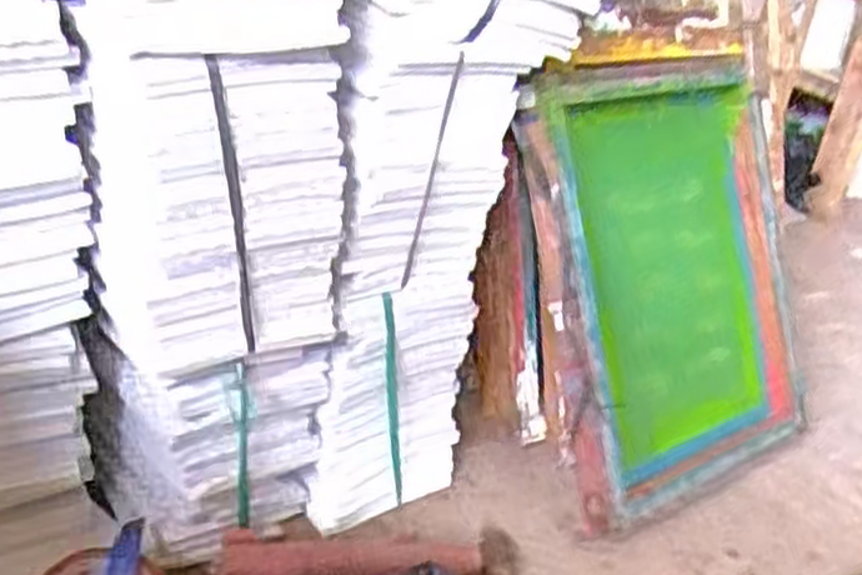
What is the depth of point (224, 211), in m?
0.68
